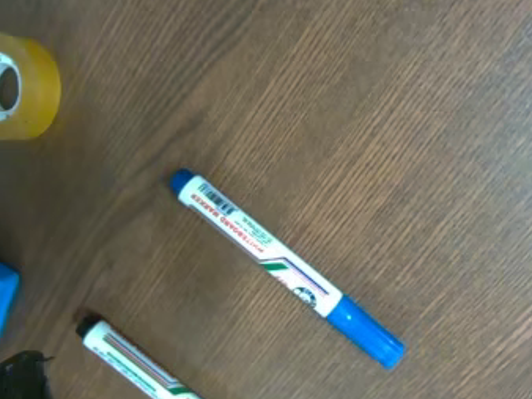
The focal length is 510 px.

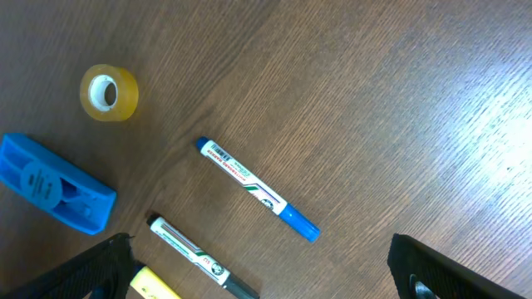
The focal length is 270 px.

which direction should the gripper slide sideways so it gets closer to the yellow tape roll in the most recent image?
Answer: Left.
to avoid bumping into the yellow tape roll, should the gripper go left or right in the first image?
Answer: Right.
